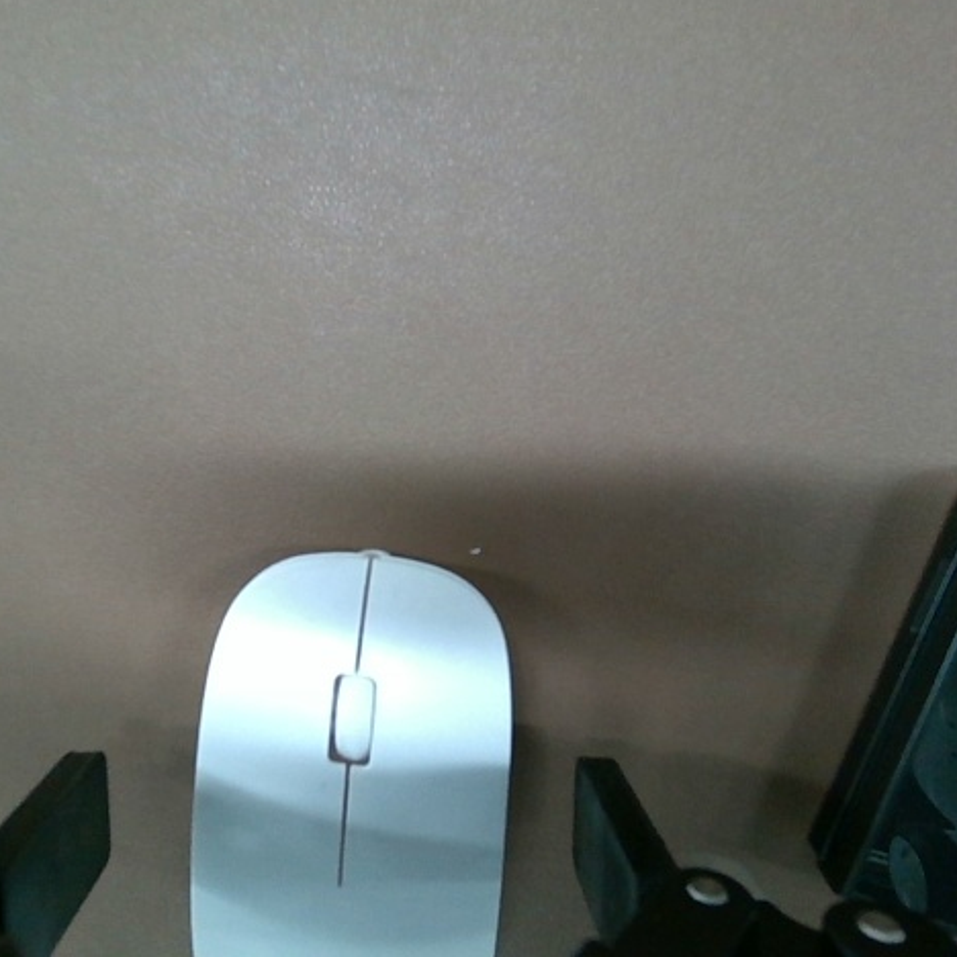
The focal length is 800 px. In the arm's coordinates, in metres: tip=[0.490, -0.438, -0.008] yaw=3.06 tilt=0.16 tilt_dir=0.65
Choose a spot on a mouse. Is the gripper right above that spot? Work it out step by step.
Mouse: pixel (356, 737)
Spot straight below the gripper: (343, 774)
Offset right in the picture ~ 0.006 m
Offset up in the picture ~ 0.019 m
Picture right, in the arm's axes = (cos(yaw), sin(yaw)) = (cos(3.06), sin(3.06)) = (-0.997, 0.082)
Picture up, in the arm's axes = (-sin(yaw), cos(yaw)) = (-0.082, -0.997)
Move = offset right * picture right + offset up * picture up = 0.006 * (-0.997, 0.082) + 0.019 * (-0.082, -0.997) = (-0.008, -0.018) m
Goal = tip + move = (0.490, -0.438) + (-0.008, -0.018) = (0.482, -0.456) m
Length of the move = sqrt((-0.008)**2 + (-0.018)**2) = 0.01970 m
Lined up (within 0.02 m)? 0.01970 < 0.02, so yes
